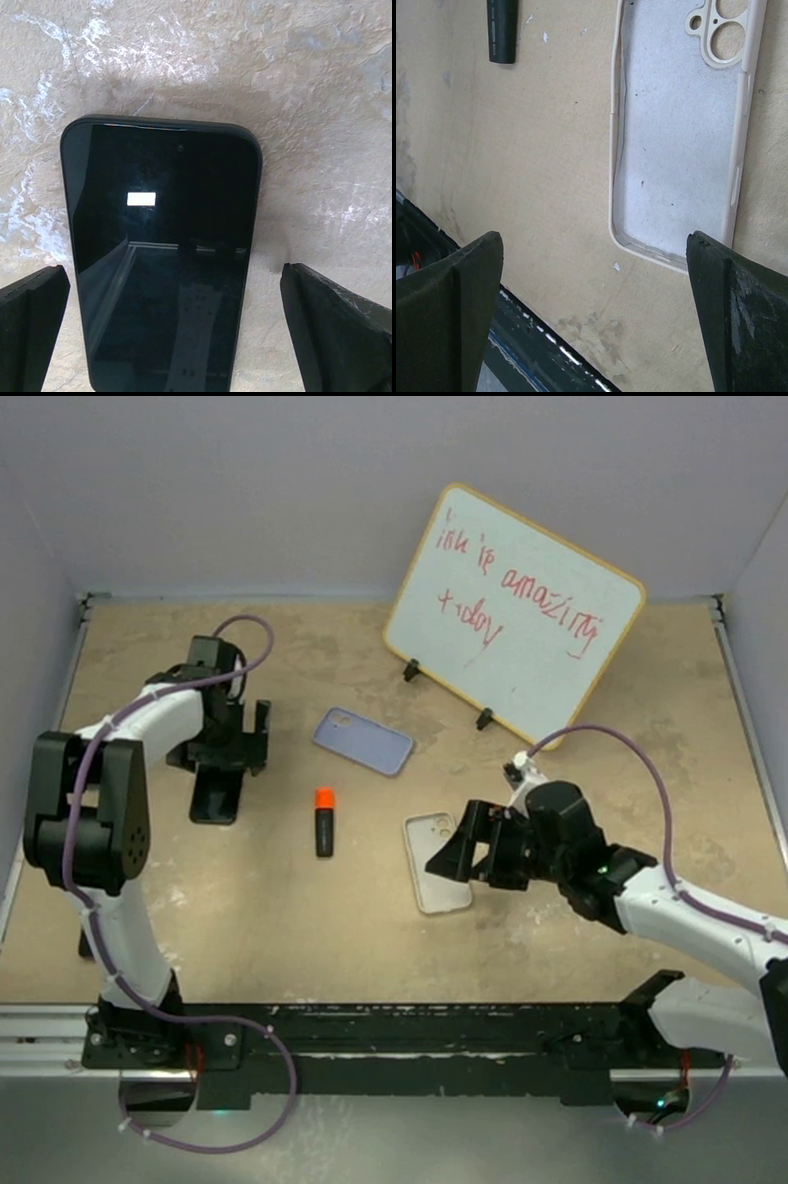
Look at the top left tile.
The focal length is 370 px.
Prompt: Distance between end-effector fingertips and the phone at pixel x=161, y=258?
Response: about 0.8 centimeters

